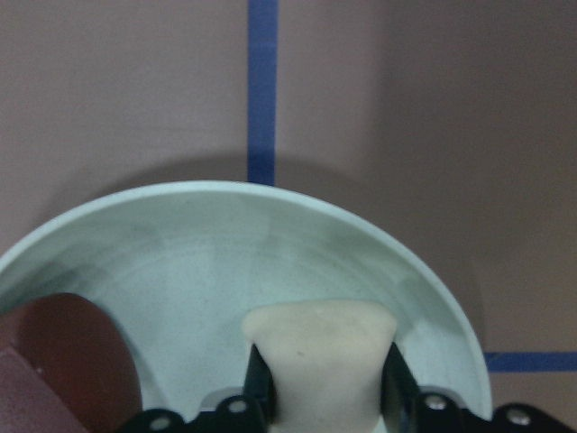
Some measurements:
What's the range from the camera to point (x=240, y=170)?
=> 15.2 cm
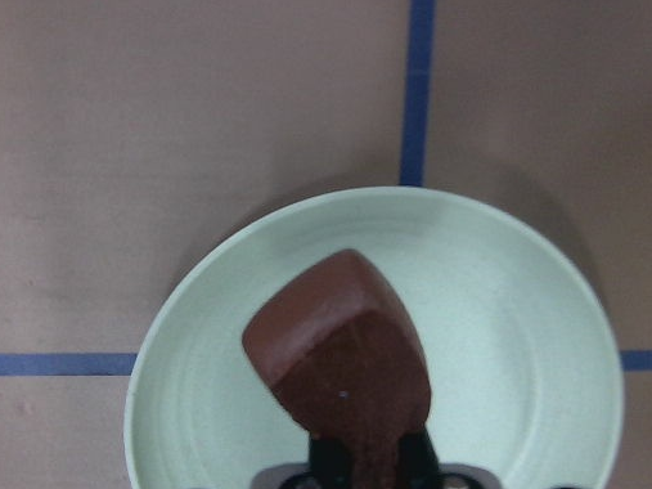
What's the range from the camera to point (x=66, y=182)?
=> 24.9 cm
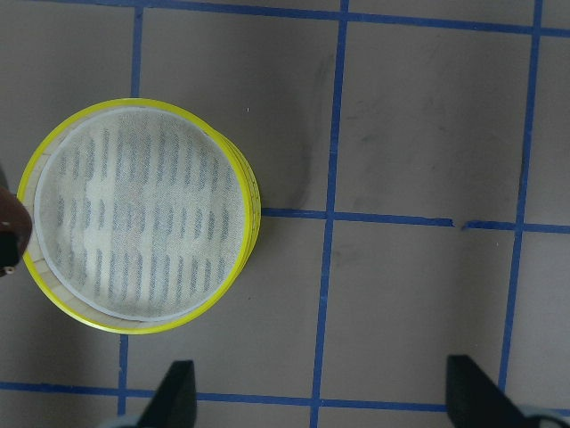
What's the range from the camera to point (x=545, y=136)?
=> 50.4 cm
